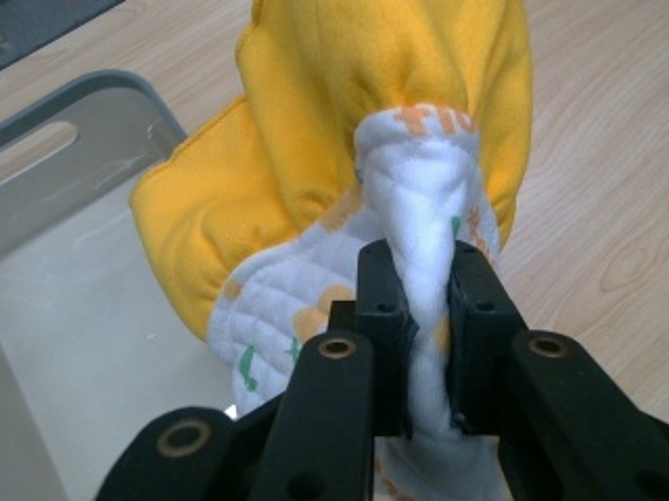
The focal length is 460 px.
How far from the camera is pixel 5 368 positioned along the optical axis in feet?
1.040

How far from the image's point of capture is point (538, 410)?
0.059m

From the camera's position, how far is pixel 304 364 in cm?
6.8

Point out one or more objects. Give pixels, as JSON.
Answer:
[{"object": "bin", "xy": [40, 157]}]

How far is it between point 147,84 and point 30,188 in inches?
4.64

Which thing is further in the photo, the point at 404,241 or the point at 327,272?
the point at 327,272

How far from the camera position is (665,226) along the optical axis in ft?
0.994

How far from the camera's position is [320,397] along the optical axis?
61 millimetres

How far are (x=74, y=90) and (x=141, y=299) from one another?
0.461 feet

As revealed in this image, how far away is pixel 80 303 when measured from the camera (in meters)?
0.332

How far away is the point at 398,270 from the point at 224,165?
0.365ft

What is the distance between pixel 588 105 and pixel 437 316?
344 mm

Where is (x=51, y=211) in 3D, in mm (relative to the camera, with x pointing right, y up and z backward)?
(-205, 28, -345)

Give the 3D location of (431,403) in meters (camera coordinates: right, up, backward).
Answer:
(0.017, -0.027, -0.080)

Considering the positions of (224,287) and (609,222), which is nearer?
(224,287)

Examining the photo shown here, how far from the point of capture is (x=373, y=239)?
99mm

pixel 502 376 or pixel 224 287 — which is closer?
pixel 502 376

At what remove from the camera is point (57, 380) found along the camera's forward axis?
1.032ft
